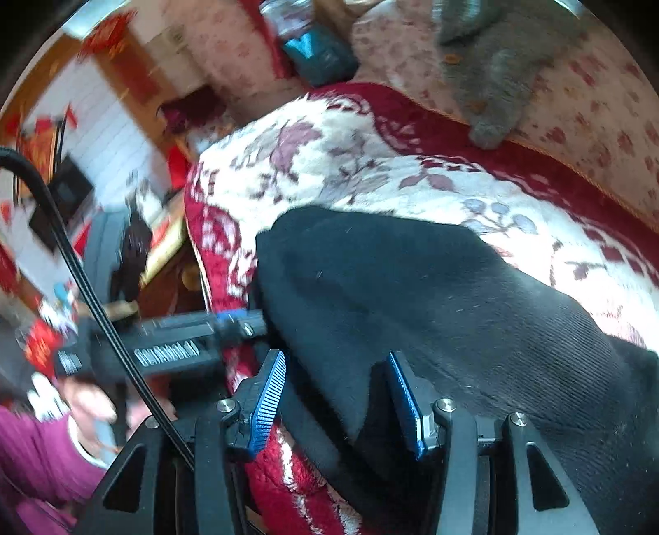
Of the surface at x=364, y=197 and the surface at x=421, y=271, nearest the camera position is the surface at x=421, y=271.
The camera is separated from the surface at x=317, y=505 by 11.3cm.
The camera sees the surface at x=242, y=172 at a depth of 38.6cm.
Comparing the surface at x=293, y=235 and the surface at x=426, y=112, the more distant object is the surface at x=426, y=112.
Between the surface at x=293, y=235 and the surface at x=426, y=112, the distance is 40.2cm.
